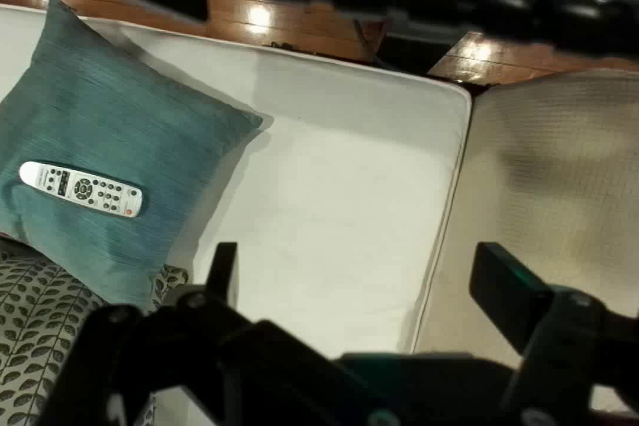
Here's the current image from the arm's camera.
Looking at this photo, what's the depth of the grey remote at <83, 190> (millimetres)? 600 mm
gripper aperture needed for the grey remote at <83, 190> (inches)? 1.8 in
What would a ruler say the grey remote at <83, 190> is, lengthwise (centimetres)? 17.0 cm
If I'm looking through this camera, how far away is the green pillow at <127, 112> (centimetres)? 61.6 cm
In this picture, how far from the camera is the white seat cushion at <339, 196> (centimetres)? 71.6 cm
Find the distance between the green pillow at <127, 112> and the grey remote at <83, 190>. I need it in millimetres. 125 mm
